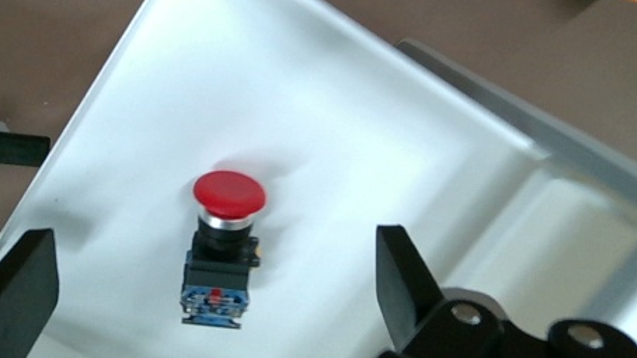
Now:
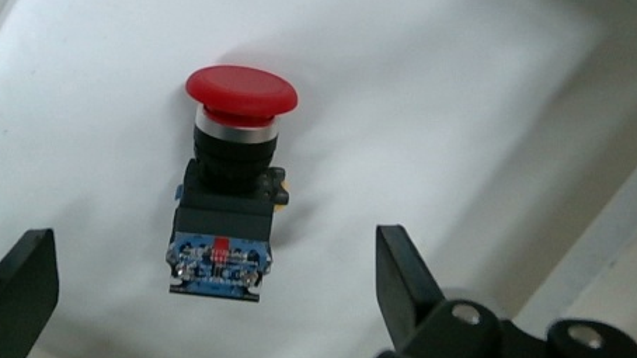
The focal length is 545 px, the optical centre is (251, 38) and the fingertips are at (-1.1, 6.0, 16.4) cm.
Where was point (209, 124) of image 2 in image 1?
[208, 217]
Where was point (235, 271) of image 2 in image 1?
[224, 309]
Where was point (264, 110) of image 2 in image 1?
[243, 210]
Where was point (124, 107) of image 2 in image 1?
[148, 197]
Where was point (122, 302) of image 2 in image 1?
[148, 328]
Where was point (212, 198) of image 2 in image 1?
[210, 263]
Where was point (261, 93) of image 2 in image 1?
[242, 198]
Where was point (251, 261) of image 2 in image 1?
[235, 303]
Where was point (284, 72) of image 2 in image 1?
[256, 175]
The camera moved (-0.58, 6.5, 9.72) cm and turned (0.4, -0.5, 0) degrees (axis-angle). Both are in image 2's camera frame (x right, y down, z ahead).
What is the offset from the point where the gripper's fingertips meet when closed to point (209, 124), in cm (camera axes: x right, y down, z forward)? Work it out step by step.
Match in image 1: (208, 217)
Lens distortion: small
Corrected for the turn = (208, 217) rotated by (-0.4, 0.5, 0) degrees = (213, 221)
Shift in y = 221 - 124 = 97 px
Pixels from centre = 221 - 38 = 183 px
Depth = (focal length * move down - pixels from centre * move ahead) / shift = (545 * 6.5 - 183 * 9.72) / 97 = (3542.5 - 1778.76) / 97 = 1763.74 / 97 = 18.2 cm
Right of the camera = (x - centre x) * depth / focal length = (209 - 251) * 18.2 / 545 = -1.4 cm
Down from the camera = (y - centre y) * depth / focal length = (124 - 38) * 18.2 / 545 = 2.9 cm
From the fingertips = (right, down, depth) - fingertips = (-1.4, 2.9, 18.2) - (-1.1, 6.0, 16.4) = (-0.3, -3.1, 1.8) cm
Is that point where the fingertips would close? no
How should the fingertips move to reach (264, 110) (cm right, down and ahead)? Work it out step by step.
Match in image 1: (243, 210)
Lens distortion: small
Corrected for the turn = (243, 210) rotated by (-0.4, 0.5, 0) degrees = (248, 214)
Shift in y = 214 - 110 = 104 px
Pixels from centre = 214 - 38 = 176 px
Depth = (focal length * move down - pixels from centre * move ahead) / shift = (545 * 6.5 - 176 * 9.72) / 104 = (3542.5 - 1710.72) / 104 = 1831.78 / 104 = 17.6 cm
Right of the camera = (x - centre x) * depth / focal length = (264 - 251) * 17.6 / 545 = 0.4 cm
Down from the camera = (y - centre y) * depth / focal length = (110 - 38) * 17.6 / 545 = 2.3 cm
From the fingertips = (right, down, depth) - fingertips = (0.4, 2.3, 17.6) - (-1.1, 6.0, 16.4) = (1.5, -3.7, 1.2) cm
Is that point where the fingertips would close? no
